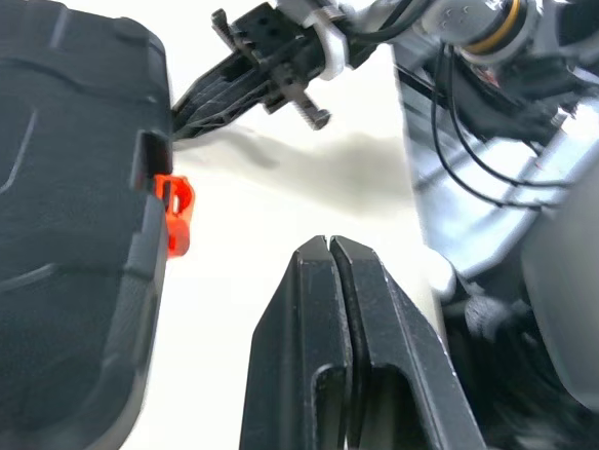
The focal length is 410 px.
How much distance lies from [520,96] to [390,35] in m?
0.13

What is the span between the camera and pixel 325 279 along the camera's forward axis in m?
0.07

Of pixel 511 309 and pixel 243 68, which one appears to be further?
pixel 511 309

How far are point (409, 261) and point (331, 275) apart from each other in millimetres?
224

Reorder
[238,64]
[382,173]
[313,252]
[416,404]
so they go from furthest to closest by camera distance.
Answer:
1. [382,173]
2. [238,64]
3. [313,252]
4. [416,404]

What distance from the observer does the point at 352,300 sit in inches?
2.71

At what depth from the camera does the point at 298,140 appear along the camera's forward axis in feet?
1.00

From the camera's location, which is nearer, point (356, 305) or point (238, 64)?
point (356, 305)

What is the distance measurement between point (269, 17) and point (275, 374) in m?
0.24

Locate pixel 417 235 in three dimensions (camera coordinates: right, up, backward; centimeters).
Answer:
(8.8, -0.8, -30.3)

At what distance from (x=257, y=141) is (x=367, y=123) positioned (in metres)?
0.12

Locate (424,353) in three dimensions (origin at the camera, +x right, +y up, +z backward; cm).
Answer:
(1.9, -2.0, -6.2)

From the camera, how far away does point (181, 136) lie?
261 mm

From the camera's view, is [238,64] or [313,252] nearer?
[313,252]

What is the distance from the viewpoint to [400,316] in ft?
0.22

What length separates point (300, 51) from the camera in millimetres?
255

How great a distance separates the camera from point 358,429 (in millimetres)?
64

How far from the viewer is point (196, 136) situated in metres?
0.27

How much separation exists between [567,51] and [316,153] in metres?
0.19

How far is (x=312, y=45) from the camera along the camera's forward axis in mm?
255

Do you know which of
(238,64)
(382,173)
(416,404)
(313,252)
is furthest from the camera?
(382,173)

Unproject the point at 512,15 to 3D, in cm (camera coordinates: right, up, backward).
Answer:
(15.0, 14.7, -28.5)

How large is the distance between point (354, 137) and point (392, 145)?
0.131 ft
